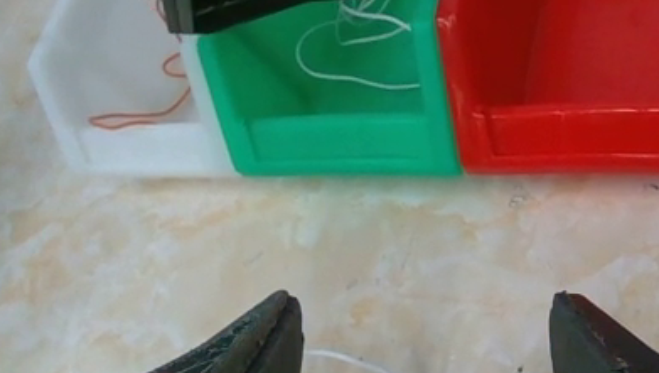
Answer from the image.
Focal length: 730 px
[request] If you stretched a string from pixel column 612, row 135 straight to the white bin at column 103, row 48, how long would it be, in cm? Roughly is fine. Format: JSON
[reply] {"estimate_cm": 30}
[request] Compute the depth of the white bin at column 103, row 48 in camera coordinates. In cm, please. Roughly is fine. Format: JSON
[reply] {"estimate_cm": 44}
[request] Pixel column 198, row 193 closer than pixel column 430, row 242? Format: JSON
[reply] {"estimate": false}
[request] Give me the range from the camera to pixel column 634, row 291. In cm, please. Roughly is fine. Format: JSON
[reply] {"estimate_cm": 27}
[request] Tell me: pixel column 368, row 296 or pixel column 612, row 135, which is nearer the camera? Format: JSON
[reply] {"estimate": "pixel column 612, row 135"}
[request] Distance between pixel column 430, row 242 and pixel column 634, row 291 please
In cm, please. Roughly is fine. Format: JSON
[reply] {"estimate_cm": 10}
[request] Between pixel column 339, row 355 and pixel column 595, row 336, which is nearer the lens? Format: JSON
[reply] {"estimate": "pixel column 595, row 336"}
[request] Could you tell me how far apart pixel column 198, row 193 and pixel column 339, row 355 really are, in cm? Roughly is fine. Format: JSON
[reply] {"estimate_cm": 14}
